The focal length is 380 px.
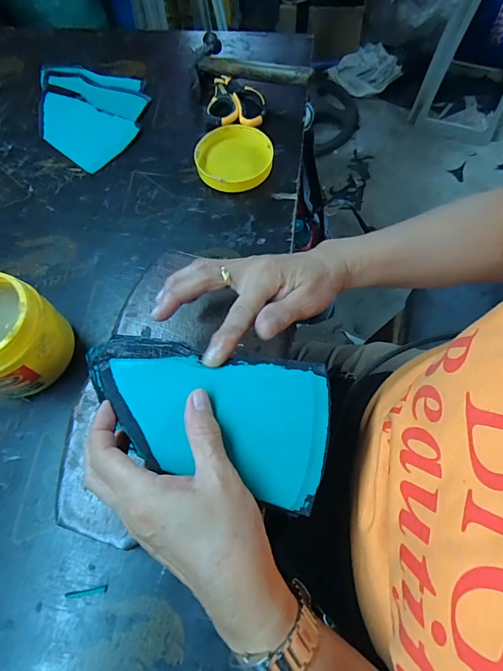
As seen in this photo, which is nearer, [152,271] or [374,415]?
[374,415]

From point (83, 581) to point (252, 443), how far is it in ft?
0.613

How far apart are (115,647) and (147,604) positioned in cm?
3.4

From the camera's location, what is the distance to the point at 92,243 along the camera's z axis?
0.443 m

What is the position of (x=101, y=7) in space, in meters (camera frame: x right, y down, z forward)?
(-0.594, -1.303, 1.520)

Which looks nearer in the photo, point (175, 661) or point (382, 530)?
point (382, 530)

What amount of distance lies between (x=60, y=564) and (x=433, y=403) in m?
0.310

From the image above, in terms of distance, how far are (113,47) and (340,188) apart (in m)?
0.969

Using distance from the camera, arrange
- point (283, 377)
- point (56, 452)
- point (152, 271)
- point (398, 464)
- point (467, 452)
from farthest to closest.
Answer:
point (152, 271)
point (56, 452)
point (283, 377)
point (398, 464)
point (467, 452)

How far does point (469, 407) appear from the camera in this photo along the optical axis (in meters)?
0.209

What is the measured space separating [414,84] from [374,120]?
0.211 m

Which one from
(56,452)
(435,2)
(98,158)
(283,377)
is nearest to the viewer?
(283,377)

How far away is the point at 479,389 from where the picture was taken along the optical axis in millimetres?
206

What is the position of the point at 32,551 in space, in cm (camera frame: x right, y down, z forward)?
(-17.9, 17.7, 31.3)

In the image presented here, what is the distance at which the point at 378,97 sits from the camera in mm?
1542

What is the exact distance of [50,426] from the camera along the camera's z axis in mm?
356

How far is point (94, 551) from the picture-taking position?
310 millimetres

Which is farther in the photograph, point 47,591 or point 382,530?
point 47,591

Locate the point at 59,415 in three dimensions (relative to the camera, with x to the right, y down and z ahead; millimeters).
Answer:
(-181, 76, 360)

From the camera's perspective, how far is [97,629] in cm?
28.8

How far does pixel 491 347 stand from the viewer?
21.4 centimetres

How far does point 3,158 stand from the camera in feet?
1.684

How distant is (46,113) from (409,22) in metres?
1.570
